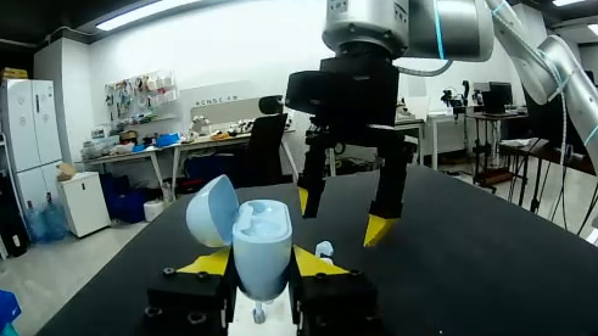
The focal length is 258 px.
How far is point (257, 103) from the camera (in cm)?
303.6
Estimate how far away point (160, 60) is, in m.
3.057
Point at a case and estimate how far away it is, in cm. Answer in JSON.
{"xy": [261, 244], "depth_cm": 9.6}
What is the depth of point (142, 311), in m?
0.222
